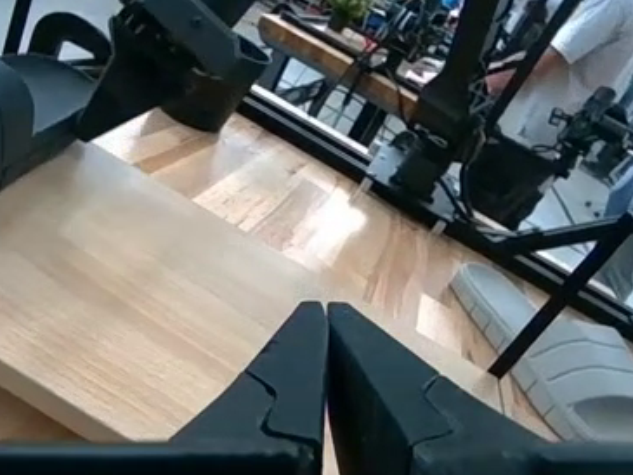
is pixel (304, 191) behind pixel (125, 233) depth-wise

yes

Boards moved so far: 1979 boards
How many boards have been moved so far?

So far, 1979 boards have been moved.

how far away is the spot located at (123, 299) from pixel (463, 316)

~385 mm

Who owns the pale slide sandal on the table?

The photo can't show who owns it.

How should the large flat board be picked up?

Grip it firmly by its edges.

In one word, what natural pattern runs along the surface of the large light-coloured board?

Grain

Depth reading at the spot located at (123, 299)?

~279 mm

